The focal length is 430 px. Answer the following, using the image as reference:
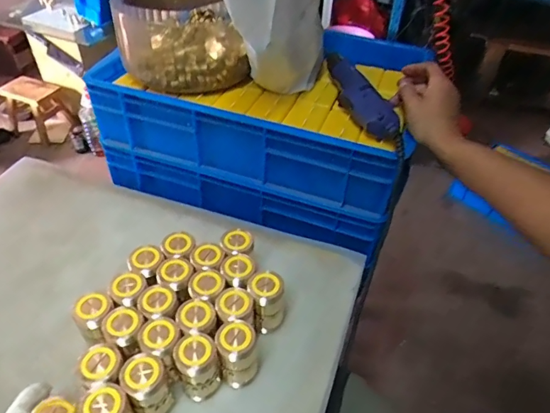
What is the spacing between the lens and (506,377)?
1360 millimetres

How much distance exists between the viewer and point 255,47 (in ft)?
1.738

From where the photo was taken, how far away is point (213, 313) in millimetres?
465

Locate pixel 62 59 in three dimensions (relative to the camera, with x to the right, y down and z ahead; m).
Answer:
(-1.032, -0.712, 2.074)

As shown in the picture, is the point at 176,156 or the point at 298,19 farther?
the point at 176,156

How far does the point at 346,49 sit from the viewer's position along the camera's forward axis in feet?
2.653

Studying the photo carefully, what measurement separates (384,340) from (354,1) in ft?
5.973

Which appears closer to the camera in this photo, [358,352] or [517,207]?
[517,207]

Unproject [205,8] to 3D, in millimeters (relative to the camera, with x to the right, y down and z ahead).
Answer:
(-116, -329, 712)

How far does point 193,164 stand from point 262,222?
0.144 meters

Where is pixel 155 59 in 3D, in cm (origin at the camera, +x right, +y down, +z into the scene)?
(-16.8, -20.7, 60.4)

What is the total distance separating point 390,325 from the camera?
1.419 metres

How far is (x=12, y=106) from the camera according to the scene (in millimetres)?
2127

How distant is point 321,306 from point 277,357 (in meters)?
0.094

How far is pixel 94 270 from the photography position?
1.911 feet

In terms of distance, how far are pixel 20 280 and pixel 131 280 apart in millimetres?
186

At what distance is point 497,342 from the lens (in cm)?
141.0

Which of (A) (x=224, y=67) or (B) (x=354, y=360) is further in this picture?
(B) (x=354, y=360)

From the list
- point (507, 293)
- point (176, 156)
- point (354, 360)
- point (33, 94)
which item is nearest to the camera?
point (176, 156)

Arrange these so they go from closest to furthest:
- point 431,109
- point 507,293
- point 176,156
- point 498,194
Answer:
point 498,194 → point 431,109 → point 176,156 → point 507,293

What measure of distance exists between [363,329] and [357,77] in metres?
0.982

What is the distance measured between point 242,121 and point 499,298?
136.6 cm

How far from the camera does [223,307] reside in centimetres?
46.5
